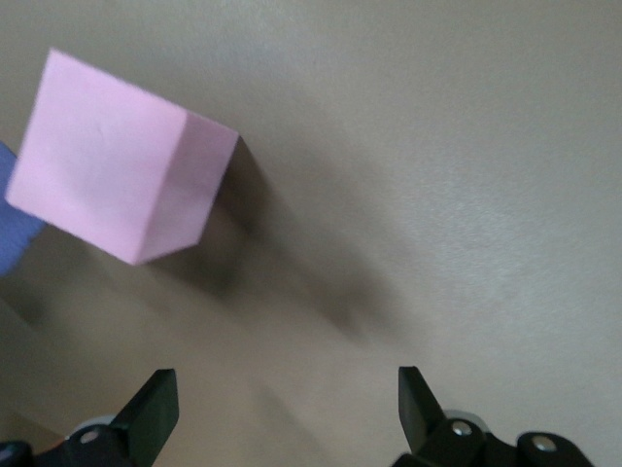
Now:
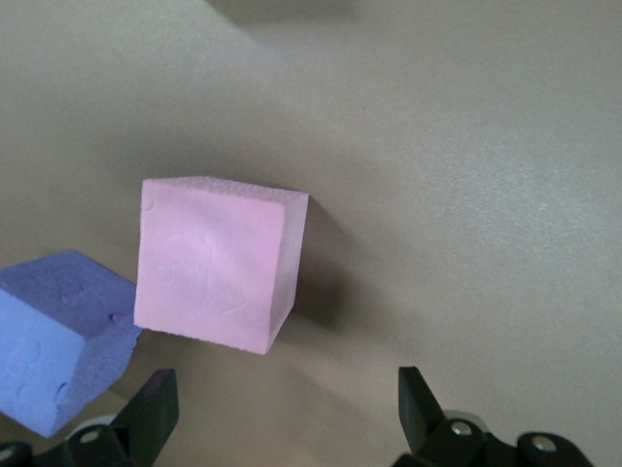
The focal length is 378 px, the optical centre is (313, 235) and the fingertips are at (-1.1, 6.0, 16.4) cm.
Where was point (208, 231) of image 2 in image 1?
[105, 121]
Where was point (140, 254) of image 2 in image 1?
[29, 127]
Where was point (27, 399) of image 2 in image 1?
out of view
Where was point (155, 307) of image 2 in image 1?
[33, 188]
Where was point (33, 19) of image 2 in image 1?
out of view
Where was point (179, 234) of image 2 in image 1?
[75, 117]
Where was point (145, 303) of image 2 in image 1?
[23, 180]
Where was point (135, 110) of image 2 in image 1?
[87, 0]
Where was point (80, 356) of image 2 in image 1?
out of view
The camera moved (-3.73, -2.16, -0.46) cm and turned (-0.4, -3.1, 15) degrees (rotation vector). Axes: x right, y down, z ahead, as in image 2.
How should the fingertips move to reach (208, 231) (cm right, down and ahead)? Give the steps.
Match in image 1: (105, 121)
Lens distortion: small
With the camera's turn undone = (105, 121) rotated by (0.4, 3.1, -15) degrees = (109, 175)
Disparity in x = 109 - 208 = -99 px
Pixels from centre = 109 - 313 = -204 px
Depth = (focal length * move right - pixels from centre * move ahead) / disparity = (378 * (-3.73) - (-204) * (-0.46)) / (-99) = (-1409.94 - 93.84) / (-99) = -1503.78 / (-99) = 15.2 cm
Right of the camera = (x - centre x) * depth / focal length = (208 - 313) * 15.2 / 378 = -4.2 cm
Down from the camera = (y - centre y) * depth / focal length = (231 - 235) * 15.2 / 378 = -0.2 cm
Offset = (right, down, depth) - fingertips = (-4.2, -0.2, 15.2) - (-1.1, 6.0, 16.4) = (-3.1, -6.2, -1.2) cm
Would the fingertips close on that exact spot? no
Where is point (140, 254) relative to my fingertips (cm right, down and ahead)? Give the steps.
Match in image 1: (29, 127)
Lens distortion: small
With the camera's turn undone = (29, 127) rotated by (0.4, 3.1, -15) degrees = (42, 200)
Disparity in x = 42 - 140 = -98 px
Pixels from centre = 42 - 313 = -271 px
Depth = (focal length * move right - pixels from centre * move ahead) / disparity = (378 * (-3.73) - (-271) * (-0.46)) / (-98) = (-1409.94 - 124.66) / (-98) = -1534.6 / (-98) = 15.7 cm
Right of the camera = (x - centre x) * depth / focal length = (140 - 313) * 15.7 / 378 = -7.2 cm
Down from the camera = (y - centre y) * depth / focal length = (254 - 235) * 15.7 / 378 = 0.8 cm
Offset = (right, down, depth) - fingertips = (-7.2, 0.8, 15.7) - (-1.1, 6.0, 16.4) = (-6.1, -5.2, -0.7) cm
Would the fingertips close on that exact spot? no
